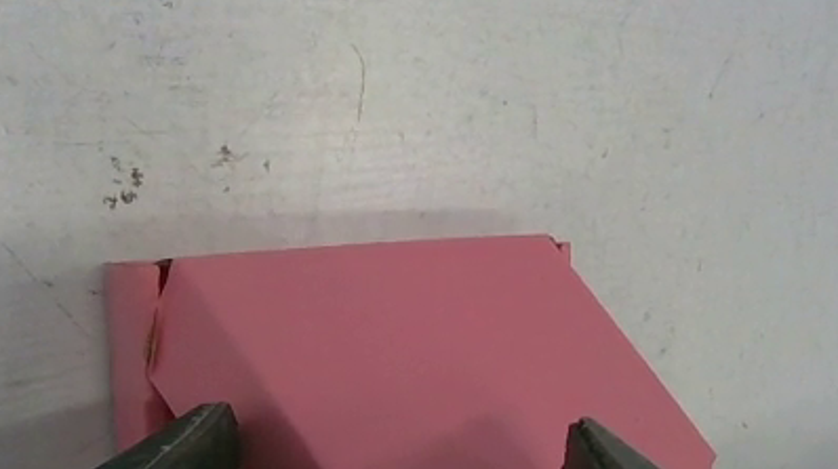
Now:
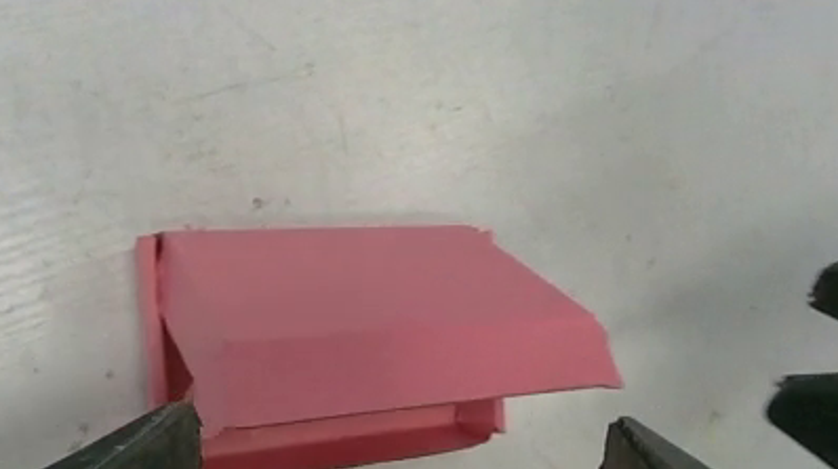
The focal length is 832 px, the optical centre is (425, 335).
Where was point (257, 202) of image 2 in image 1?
[225, 154]
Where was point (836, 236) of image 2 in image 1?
[831, 362]
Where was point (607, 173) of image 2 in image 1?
[643, 233]
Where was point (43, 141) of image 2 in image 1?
out of view
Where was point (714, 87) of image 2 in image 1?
[762, 164]
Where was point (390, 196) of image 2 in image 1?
[400, 194]
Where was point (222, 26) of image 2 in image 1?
out of view
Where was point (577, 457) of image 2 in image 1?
out of view
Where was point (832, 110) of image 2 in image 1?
out of view
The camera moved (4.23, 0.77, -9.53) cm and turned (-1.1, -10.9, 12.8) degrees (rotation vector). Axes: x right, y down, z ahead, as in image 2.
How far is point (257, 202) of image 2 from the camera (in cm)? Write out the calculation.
Same point in image 1: (225, 154)
Lens distortion: small
With the camera's turn undone = (225, 154) rotated by (1.1, 10.9, -12.8) degrees = (350, 173)
Parallax in x = 350 − 257 = 93 px
Pixels from centre = 350 − 425 = -75 px
Depth = (focal length × move right − pixels from centre × move ahead) / parallax = (832 × 4.23 − (-75) × (-9.53)) / 93 = (3519.36 − 714.75) / 93 = 2804.61 / 93 = 30.2 cm
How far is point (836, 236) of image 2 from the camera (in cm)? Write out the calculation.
Same point in image 1: (831, 362)
Lens distortion: small
With the camera's turn undone = (831, 362) rotated by (1.1, 10.9, -12.8) degrees = (1042, 227)
Parallax in x = 1042 − 836 = 206 px
Pixels from centre = 1042 − 425 = 617 px
Depth = (focal length × move right − pixels from centre × move ahead) / parallax = (832 × 4.23 − 617 × (-9.53)) / 206 = (3519.36 − (-5880.01)) / 206 = 9399.37 / 206 = 45.6 cm
